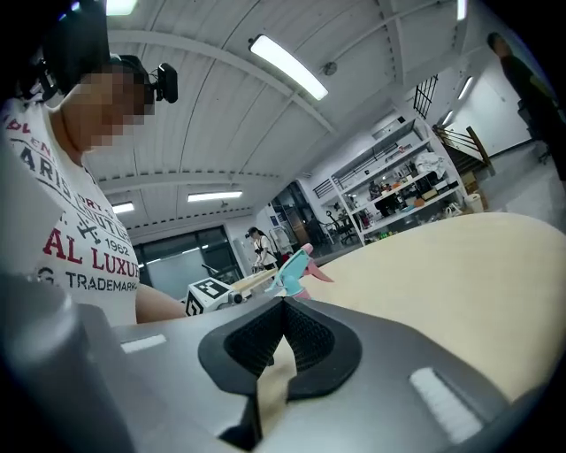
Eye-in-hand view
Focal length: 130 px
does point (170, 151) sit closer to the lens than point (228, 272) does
yes
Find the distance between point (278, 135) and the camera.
2.26m
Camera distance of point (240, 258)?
4.12m
